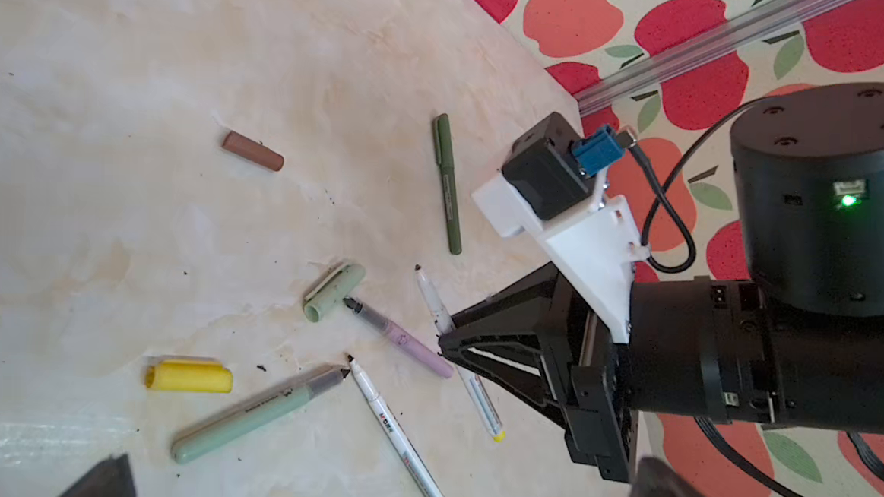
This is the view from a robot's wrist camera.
A caption banner slides in from one edge of the photo. From which edge, bottom or top, must it come to cover the dark green pen at [444, 121] before the pink pen at [403, 340]?

Top.

To set a cup at the far right of the pair in the image, next to which object should it go, the pink pen at [403, 340] or the pale green pen at [261, 410]?

The pink pen.

Should a rope on the pale green pen at [261, 410] be pulled leftwards to centre it in the frame?

No.

A horizontal line sweeps down the photo from the top edge. Which of the dark green pen at [444, 121] or the pink pen at [403, 340] does it touch first?

The dark green pen.

Is it true that the dark green pen at [444, 121] is closer to the camera than the white-grey pen at [398, 438]?

No.

